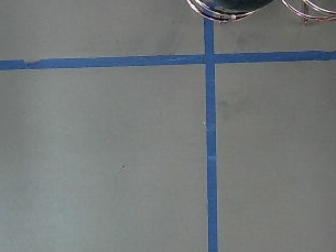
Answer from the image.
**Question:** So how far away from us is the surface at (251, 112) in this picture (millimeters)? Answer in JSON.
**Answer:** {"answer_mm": 530}

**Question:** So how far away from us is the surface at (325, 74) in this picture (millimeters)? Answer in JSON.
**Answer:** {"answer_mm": 525}

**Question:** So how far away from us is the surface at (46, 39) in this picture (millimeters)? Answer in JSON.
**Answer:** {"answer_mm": 524}

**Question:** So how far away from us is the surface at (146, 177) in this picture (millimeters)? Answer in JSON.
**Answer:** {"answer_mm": 540}

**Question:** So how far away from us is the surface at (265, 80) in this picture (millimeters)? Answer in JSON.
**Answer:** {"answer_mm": 526}

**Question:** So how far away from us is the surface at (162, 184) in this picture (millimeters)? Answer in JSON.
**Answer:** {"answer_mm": 540}

